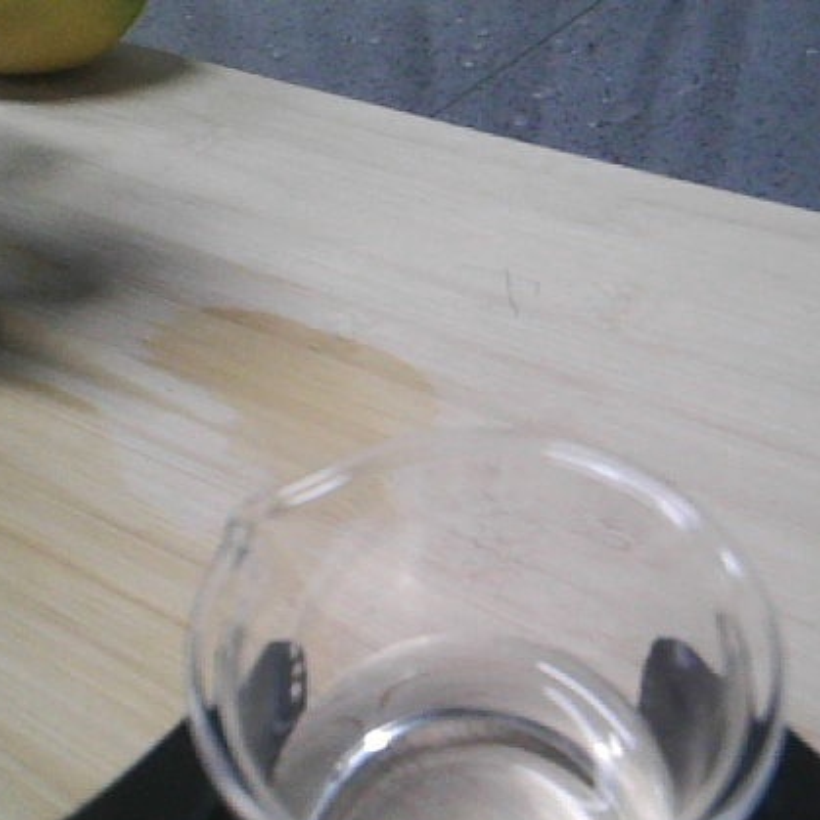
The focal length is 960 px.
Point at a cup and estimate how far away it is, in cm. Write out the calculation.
Location: (484, 676)
Endpoints: (188, 684), (779, 684)
Apparent span = 779 − 188 = 591 px
Physical span ≈ 8.4 cm
Distance = focal length × physical span ÷ apparent span = 960 × 8.4 ÷ 591 = 13.6 cm
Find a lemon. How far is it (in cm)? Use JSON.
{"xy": [10, 38], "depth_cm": 29.5}
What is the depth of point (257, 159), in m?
0.281
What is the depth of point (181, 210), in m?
0.257
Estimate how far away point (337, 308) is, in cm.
22.2
